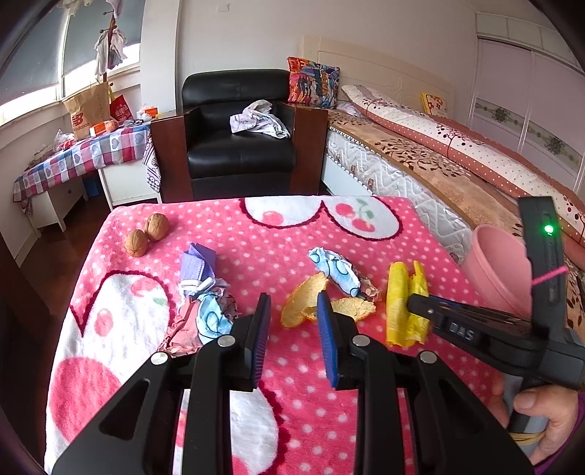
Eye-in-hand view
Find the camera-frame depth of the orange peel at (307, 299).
~201 millimetres
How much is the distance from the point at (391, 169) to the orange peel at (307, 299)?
~684 millimetres
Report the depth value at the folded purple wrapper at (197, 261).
~196 millimetres
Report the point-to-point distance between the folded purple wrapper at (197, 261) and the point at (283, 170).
~1027 millimetres
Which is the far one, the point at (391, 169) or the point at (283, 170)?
The point at (283, 170)
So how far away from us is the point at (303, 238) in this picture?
~287 millimetres
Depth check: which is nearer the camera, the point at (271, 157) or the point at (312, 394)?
The point at (312, 394)
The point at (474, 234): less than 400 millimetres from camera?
Yes
